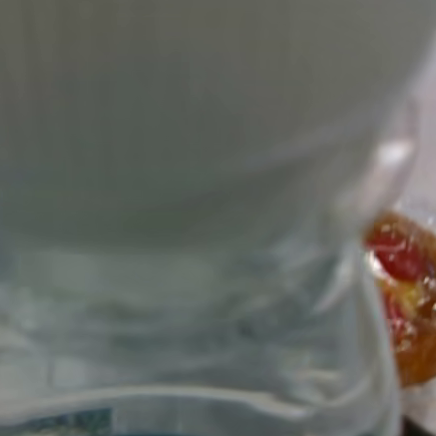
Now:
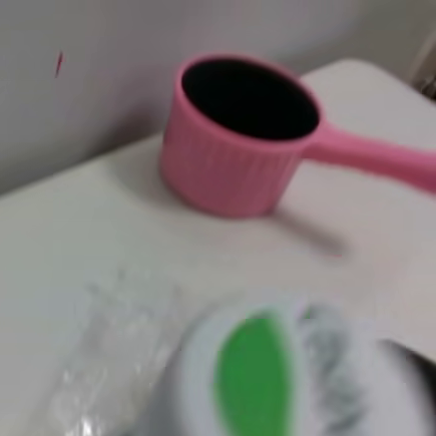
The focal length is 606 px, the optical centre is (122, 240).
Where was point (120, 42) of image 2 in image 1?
out of view
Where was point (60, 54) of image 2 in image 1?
out of view
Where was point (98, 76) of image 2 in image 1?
out of view
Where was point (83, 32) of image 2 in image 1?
out of view
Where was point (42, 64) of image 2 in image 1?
out of view
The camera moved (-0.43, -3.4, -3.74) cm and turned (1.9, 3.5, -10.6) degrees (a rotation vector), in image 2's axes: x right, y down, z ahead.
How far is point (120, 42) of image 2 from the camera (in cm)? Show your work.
Same point in image 1: out of view, so can't triangulate
Estimated depth ≈ 38.1 cm
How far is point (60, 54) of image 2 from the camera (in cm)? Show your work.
Same point in image 1: out of view, so can't triangulate
Estimated depth ≈ 35.3 cm
